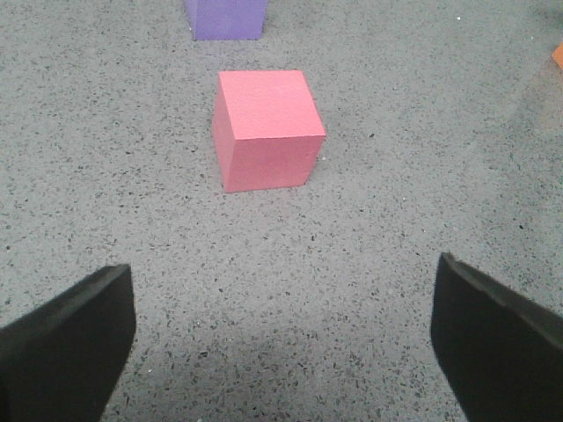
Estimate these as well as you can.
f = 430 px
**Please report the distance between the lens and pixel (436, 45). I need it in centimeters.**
~45.6 centimeters

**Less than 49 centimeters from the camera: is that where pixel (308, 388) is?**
yep

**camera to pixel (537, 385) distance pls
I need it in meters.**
~0.069 meters

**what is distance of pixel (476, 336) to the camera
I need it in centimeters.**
~8.5 centimeters

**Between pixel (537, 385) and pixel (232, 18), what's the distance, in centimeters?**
~36.7 centimeters

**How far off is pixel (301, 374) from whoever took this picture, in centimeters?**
~24.4 centimeters

